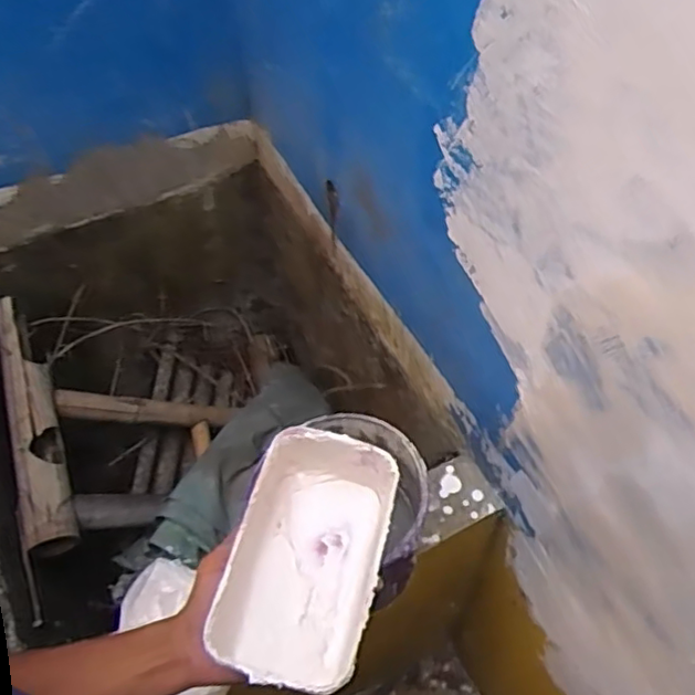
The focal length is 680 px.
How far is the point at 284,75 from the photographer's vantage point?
45.68 inches

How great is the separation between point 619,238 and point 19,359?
1015mm

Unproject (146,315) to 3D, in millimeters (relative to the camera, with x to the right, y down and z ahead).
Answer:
(-420, -67, 1426)

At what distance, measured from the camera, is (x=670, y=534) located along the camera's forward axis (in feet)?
2.004

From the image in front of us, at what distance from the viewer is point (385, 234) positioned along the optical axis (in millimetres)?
987

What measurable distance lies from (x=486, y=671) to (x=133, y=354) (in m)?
1.042

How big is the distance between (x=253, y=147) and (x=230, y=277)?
0.396 metres

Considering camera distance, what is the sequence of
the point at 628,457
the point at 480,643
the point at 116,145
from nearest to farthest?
1. the point at 628,457
2. the point at 116,145
3. the point at 480,643

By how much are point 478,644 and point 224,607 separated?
116.4 centimetres

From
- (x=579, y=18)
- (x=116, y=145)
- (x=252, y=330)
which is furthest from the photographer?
(x=252, y=330)

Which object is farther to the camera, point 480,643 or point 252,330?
point 252,330

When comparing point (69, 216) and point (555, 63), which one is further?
point (69, 216)

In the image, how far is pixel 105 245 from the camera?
4.341 feet

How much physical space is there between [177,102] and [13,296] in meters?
0.481

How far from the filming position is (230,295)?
5.549 ft

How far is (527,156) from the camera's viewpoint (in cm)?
56.8

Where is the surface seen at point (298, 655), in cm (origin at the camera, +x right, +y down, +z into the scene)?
(-3.8, 24.1, 54.1)

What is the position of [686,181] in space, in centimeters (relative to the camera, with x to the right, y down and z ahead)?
(21.4, -10.4, 42.4)

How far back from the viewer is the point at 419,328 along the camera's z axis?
0.996 metres

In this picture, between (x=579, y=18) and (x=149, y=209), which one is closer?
(x=579, y=18)

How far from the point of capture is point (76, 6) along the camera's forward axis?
1002mm

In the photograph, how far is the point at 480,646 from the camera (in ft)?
4.937

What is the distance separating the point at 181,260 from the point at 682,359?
3.575 feet
